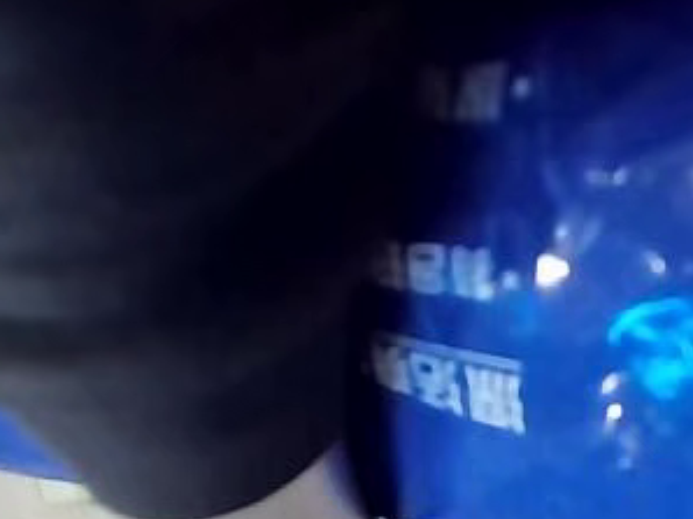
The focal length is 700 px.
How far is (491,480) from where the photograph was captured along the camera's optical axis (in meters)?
0.07

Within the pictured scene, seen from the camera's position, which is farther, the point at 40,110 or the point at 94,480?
the point at 94,480

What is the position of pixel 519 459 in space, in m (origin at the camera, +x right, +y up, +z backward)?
(0.017, -0.020, -0.069)

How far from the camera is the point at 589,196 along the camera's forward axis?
64 millimetres

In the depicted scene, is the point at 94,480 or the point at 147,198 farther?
the point at 94,480

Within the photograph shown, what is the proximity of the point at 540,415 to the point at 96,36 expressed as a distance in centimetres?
4.9

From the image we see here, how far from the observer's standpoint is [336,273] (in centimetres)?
7.2

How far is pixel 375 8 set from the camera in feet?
0.22

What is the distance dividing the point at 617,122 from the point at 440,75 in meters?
0.02

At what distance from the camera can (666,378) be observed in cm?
5.9

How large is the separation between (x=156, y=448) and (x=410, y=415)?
0.03 m

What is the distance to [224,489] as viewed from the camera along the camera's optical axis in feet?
0.26

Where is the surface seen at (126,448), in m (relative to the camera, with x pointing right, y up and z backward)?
(-0.023, -0.020, -0.075)

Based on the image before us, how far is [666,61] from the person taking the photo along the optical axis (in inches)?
2.41

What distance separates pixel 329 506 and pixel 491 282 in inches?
1.36

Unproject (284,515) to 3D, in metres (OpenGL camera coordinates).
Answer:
(-0.008, -0.030, -0.080)

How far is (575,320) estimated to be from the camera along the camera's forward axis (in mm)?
64

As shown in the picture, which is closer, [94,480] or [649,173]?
[649,173]

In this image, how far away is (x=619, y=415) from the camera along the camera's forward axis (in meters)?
0.06
